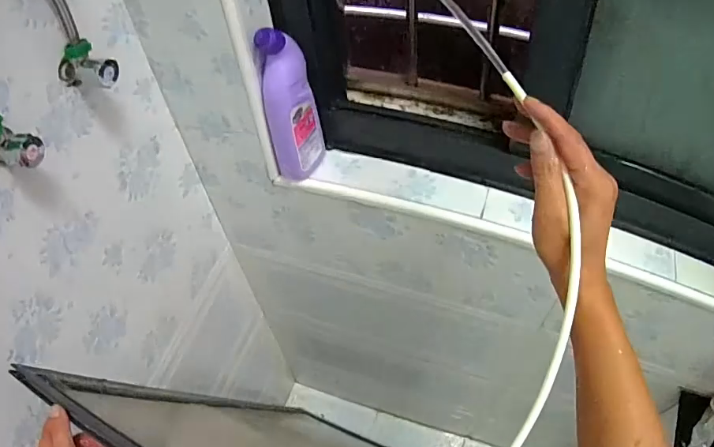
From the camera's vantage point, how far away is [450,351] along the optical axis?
3.247ft

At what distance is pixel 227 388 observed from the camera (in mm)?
1079

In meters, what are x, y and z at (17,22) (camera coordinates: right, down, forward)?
(-0.338, -0.229, 0.383)

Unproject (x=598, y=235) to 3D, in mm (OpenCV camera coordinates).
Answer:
(184, 3, 339)

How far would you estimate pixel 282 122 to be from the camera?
631mm

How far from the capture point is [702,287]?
1.902 ft

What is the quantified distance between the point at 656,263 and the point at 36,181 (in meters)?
0.814

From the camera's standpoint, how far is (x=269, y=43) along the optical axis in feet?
1.793

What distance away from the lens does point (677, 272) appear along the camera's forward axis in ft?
1.952

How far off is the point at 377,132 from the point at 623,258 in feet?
1.357

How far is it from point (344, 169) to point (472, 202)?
19.0 centimetres

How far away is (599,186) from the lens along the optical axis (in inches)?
12.94

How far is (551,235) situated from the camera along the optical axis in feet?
1.146

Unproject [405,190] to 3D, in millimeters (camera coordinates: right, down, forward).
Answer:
(69, -47, 692)

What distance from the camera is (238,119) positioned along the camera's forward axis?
0.647m
